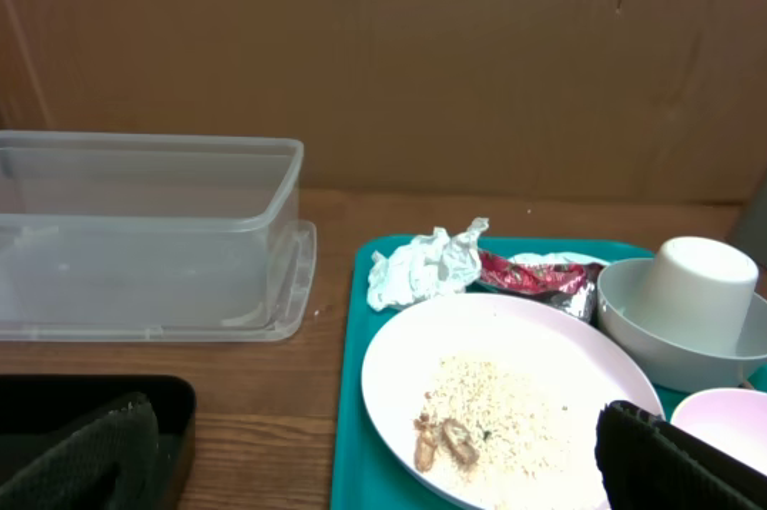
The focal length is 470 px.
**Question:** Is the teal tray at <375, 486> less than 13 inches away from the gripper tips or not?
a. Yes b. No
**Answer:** a.

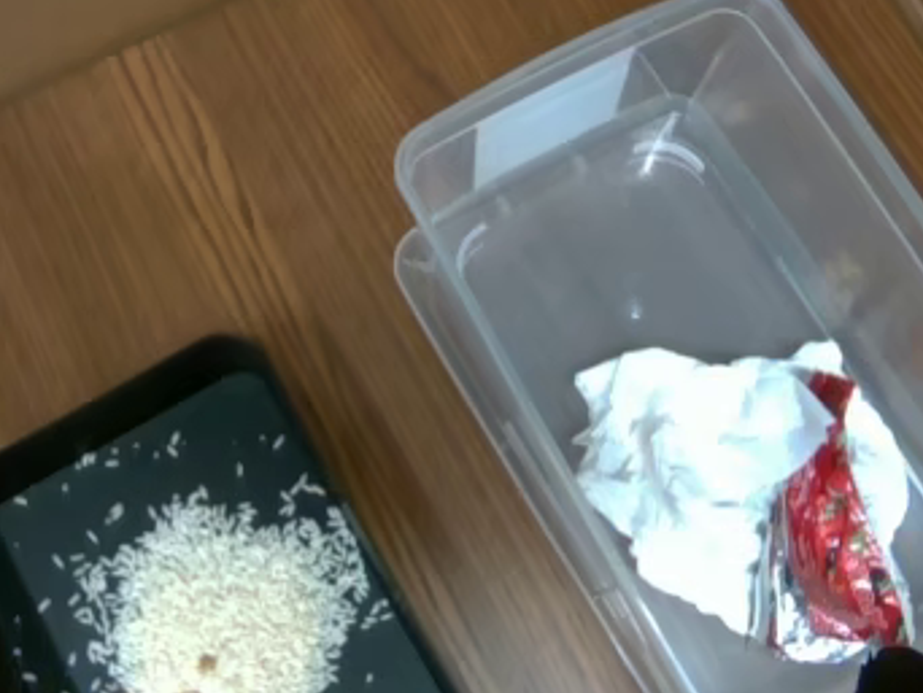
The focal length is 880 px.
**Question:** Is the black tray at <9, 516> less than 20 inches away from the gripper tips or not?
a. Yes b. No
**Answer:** a.

